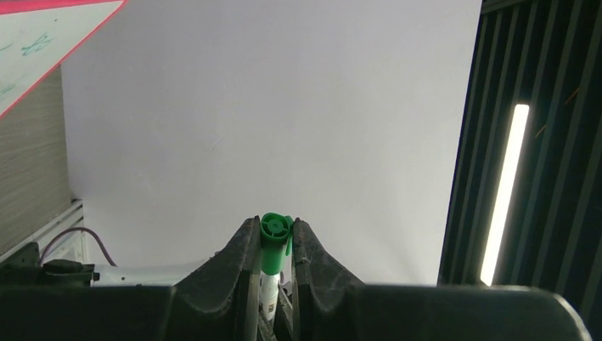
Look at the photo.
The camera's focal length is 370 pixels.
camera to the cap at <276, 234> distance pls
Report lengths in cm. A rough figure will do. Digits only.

15

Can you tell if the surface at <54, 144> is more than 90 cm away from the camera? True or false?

False

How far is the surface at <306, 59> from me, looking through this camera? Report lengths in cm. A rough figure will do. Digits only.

81

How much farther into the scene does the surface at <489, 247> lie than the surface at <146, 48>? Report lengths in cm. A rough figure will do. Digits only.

180

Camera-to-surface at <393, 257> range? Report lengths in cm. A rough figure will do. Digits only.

95

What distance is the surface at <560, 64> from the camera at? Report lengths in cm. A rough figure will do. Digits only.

219

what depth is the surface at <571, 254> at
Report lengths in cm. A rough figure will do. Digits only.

203

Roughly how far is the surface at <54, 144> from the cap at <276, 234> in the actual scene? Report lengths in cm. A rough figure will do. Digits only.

75

